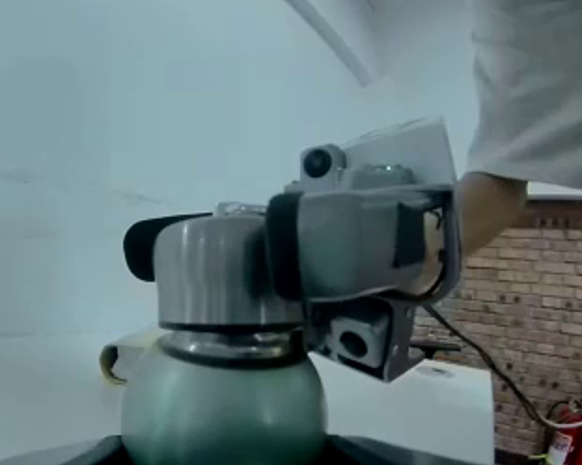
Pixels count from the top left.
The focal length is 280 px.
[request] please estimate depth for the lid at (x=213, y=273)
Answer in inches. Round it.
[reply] Around 3 inches.
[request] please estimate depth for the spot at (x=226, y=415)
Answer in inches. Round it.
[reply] Around 3 inches.
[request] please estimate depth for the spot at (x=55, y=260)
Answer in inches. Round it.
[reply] Around 16 inches.
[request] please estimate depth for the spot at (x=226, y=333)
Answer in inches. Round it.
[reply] Around 3 inches.
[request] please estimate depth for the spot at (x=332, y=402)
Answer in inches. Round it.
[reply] Around 11 inches.
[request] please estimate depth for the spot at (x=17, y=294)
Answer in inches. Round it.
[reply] Around 13 inches.
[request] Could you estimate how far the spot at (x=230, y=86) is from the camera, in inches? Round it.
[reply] Around 33 inches.
